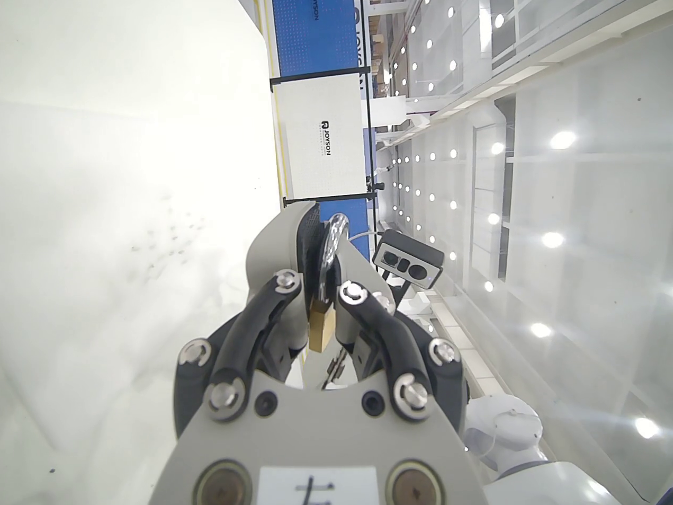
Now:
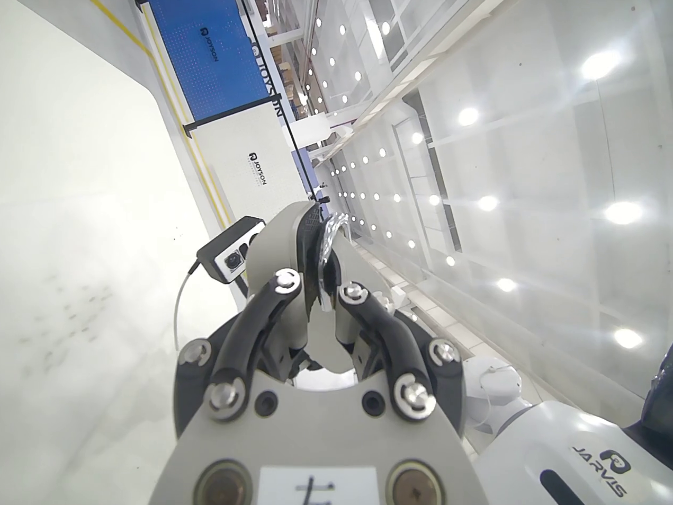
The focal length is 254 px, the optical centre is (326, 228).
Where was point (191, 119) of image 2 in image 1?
[278, 74]
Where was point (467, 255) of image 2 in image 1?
[509, 286]
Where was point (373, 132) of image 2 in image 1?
[451, 129]
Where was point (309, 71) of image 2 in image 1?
[402, 49]
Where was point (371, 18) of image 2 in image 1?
[486, 7]
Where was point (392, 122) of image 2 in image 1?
[475, 124]
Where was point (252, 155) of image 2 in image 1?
[324, 123]
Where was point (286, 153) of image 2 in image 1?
[358, 129]
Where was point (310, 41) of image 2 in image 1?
[412, 17]
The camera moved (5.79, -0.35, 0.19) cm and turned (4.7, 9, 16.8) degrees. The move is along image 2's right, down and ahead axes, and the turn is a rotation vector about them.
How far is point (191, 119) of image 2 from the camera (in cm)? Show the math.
In image 1: (278, 74)
Lens distortion: small
Without the rotation = (278, 74) rotated by (-4.7, -9, -16.8) degrees = (198, 119)
Shift in x = 198 − 191 = 7 px, too small to triangulate
Estimated depth ≈ 276.7 cm
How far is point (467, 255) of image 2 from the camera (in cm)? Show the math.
In image 1: (509, 286)
Lens distortion: too large to triangulate
Estimated depth ≈ 525.1 cm
